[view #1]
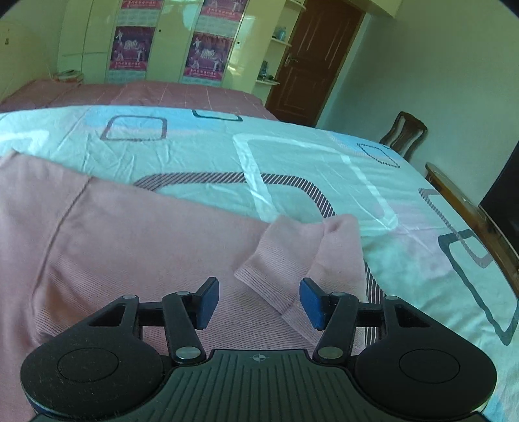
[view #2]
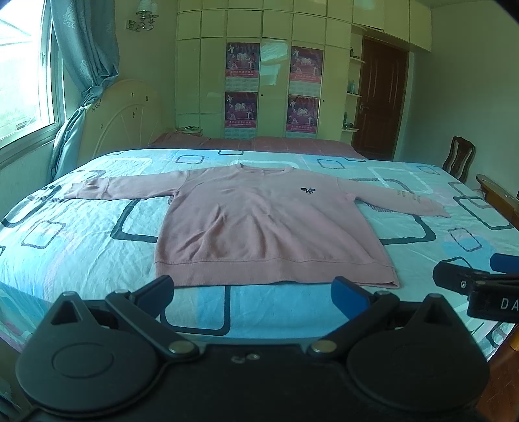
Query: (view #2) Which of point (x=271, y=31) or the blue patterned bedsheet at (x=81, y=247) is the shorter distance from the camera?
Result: the blue patterned bedsheet at (x=81, y=247)
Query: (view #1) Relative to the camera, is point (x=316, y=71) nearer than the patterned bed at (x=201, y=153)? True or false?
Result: false
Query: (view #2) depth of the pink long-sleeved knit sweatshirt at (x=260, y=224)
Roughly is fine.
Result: approximately 21 inches
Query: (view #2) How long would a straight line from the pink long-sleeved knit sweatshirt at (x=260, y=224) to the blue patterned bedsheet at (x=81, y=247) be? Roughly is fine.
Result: approximately 16 inches
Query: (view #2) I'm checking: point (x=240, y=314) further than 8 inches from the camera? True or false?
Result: true
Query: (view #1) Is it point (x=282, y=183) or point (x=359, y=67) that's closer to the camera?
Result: point (x=282, y=183)
